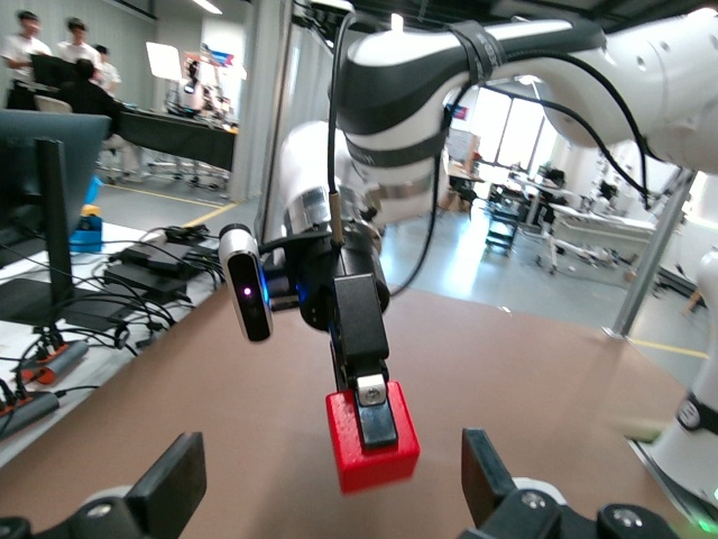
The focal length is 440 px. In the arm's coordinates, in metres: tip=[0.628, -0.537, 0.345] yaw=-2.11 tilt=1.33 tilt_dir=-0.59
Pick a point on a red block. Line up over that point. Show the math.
Red block: at (376, 469)
Spot straight below the gripper: below the picture
Gap right in the picture ≈ 0.041 m
Gap up in the picture ≈ 0.107 m
Picture right, in the arm's axes = (cos(yaw), sin(yaw)) = (cos(-2.11), sin(-2.11)) = (-0.513, -0.858)
Picture up, in the arm's axes = (-sin(yaw), cos(yaw)) = (0.858, -0.513)
Move = gap right × picture right + gap up × picture up = 0.041 × (-0.513, -0.858) + 0.107 × (0.858, -0.513) = (0.071, -0.090) m
Goal = tip + move = (0.628, -0.537) + (0.071, -0.090) = (0.699, -0.627) m
Distance to move = √(0.071² + (-0.090)²) = 0.115 m
Lined up to begin with (within 0.02 m)? 0.115 ≥ 0.02, so no
